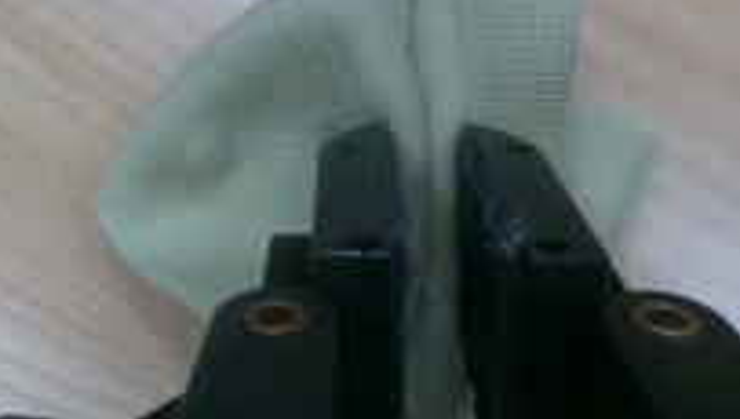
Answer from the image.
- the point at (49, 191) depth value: 12.7 cm
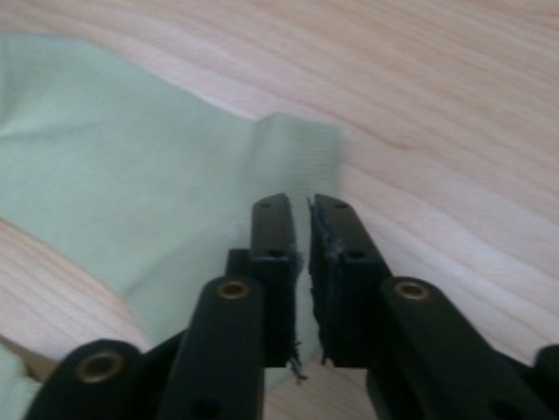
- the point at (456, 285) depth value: 13.9 cm
